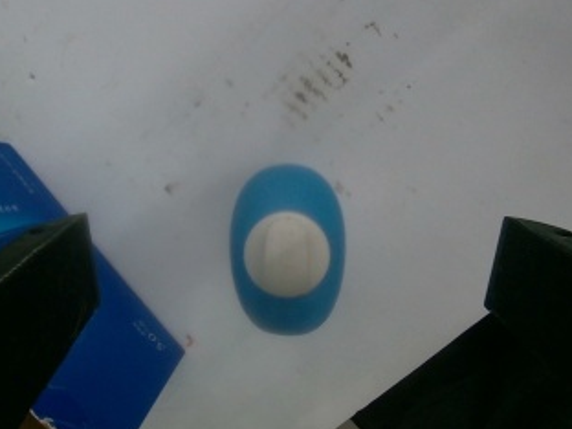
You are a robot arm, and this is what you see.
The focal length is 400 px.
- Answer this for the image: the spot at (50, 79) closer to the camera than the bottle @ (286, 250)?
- No.
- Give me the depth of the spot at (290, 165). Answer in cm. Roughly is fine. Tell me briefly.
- The camera depth at the spot at (290, 165) is 33 cm.
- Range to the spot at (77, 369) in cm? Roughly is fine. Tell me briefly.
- The spot at (77, 369) is at a depth of 23 cm.
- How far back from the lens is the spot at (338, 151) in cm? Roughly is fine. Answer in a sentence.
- The estimated depth of the spot at (338, 151) from the camera is 33 cm.
